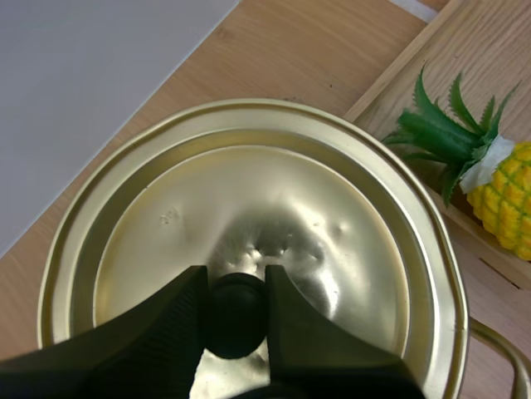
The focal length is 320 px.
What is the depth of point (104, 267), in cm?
14.3
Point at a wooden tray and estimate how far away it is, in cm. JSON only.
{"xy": [478, 37], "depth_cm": 23.7}
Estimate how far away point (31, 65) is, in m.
0.311
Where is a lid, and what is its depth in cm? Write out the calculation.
Pixel: (244, 186)
Edge pixels: (68, 210), (454, 263)
Size in the image = √((454 − 68)² + (263 − 210)²) = 390 px
Physical size ≈ 16.0 cm
Depth = focal length × physical size / size in the image = 320 × 16.0 / 390 = 13.1 cm
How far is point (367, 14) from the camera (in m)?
0.265
